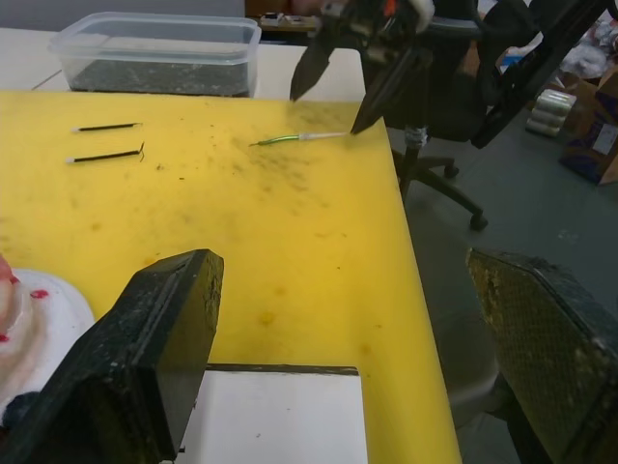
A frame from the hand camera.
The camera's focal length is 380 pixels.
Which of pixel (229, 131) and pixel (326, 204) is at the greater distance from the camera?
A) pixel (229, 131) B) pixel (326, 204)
A
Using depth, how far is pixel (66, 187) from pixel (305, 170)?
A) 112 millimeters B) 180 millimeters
B
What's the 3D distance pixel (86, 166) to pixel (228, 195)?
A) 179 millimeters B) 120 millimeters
B
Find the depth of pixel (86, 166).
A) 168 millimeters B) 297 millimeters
B
